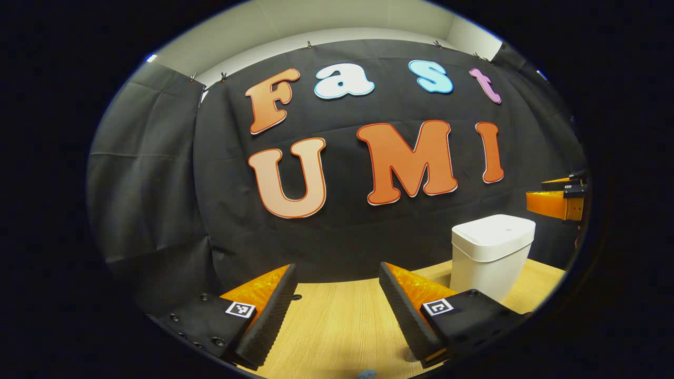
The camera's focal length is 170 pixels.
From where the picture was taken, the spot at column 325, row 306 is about forty-two centimetres away.
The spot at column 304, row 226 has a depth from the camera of fifty-five centimetres.
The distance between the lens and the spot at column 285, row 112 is fifty centimetres.
